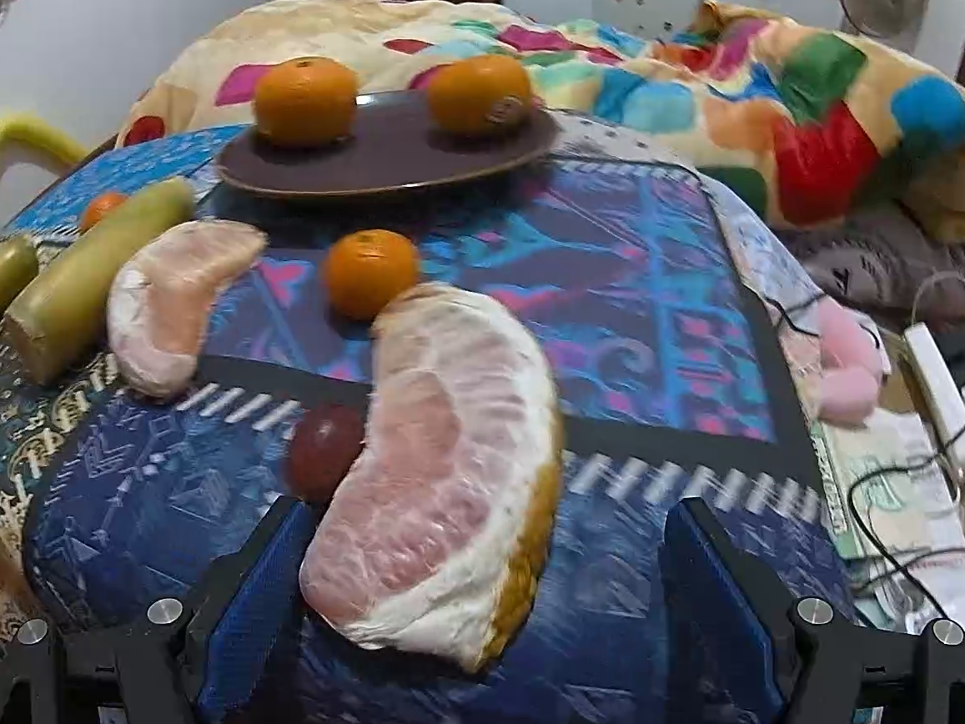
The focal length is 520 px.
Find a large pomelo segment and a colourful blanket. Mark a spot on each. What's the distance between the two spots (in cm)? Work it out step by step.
Large pomelo segment: at (444, 463), depth ≈ 10.7 cm
Colourful blanket: at (754, 79), depth ≈ 59.1 cm
Offset in the image plane ≈ 59.9 cm
Depth offset = 59.1 − 10.7 = 48.4 cm
Straight-line distance = √(offset in the image plane² + depth offset²) = √(59.9² + 48.4²) = 77.0 cm
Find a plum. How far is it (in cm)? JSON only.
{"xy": [325, 459], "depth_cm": 11.8}
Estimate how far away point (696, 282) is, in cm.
19.7
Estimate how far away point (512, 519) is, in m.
0.10
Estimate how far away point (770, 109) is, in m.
0.49
